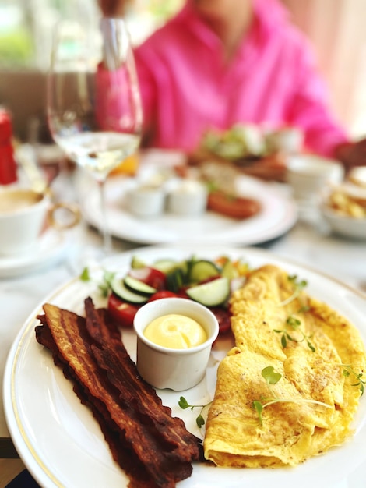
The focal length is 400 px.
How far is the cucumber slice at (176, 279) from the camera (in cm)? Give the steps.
Edge pixels: (176, 267), (176, 293)
Physical size ~ 2.6 cm
Size in the image = 293 - 267 = 26 px
Distance from the camera = focal length * physical size / size in the image = 400 * 2.6 / 26 = 40.0 cm
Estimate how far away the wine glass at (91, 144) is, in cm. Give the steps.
Edge pixels: (102, 22), (109, 249)
Physical size ~ 25.1 cm
Size in the image = sqrt((109 - 102)**2 + (249 - 22)**2) = 227 px
Distance from the camera = focal length * physical size / size in the image = 400 * 25.1 / 227 = 44.2 cm
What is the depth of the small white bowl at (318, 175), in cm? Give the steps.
Edge pixels: (286, 178), (343, 178)
Physical size ~ 9.4 cm
Size in the image = 343 - 286 = 57 px
Distance from the camera = focal length * physical size / size in the image = 400 * 9.4 / 57 = 66.0 cm
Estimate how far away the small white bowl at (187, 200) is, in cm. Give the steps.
Edge pixels: (167, 197), (207, 197)
Physical size ~ 6.1 cm
Size in the image = 207 - 167 = 40 px
Distance from the camera = focal length * physical size / size in the image = 400 * 6.1 / 40 = 61.0 cm
